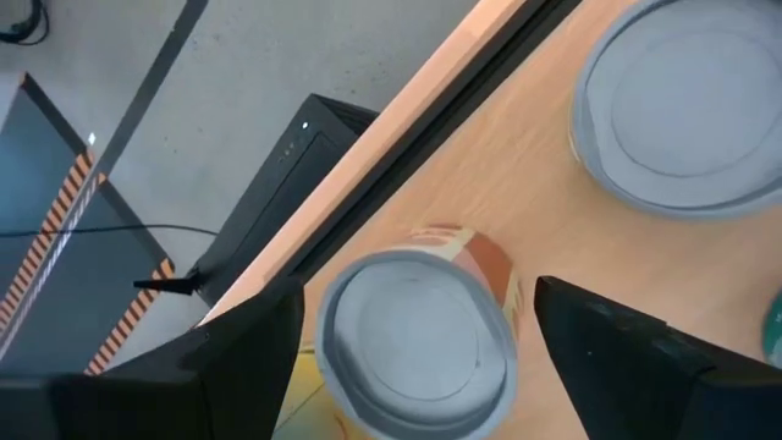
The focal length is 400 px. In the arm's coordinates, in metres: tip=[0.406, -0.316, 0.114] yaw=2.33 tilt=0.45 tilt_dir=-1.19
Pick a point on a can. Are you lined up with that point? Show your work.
Can: pixel (416, 346)
Going straight down, the gripper lands at: (446, 271)
Offset right in the picture ≈ -0.009 m
Offset up in the picture ≈ -0.026 m
Picture right, in the arm's axes = (cos(yaw), sin(yaw)) = (cos(2.33), sin(2.33)) = (-0.688, 0.725)
Picture up, in the arm's axes = (-sin(yaw), cos(yaw)) = (-0.725, -0.688)
Move = offset right * picture right + offset up * picture up = -0.009 * (-0.688, 0.725) + (-0.026) * (-0.725, -0.688) = (0.025, 0.011) m
Goal = tip + move = (0.406, -0.316) + (0.025, 0.011) = (0.431, -0.305) m
Distance to move = sqrt(0.025^2 + 0.011^2) = 0.027 m
Lined up (within 0.02 m)? 0.027 >= 0.02, so no
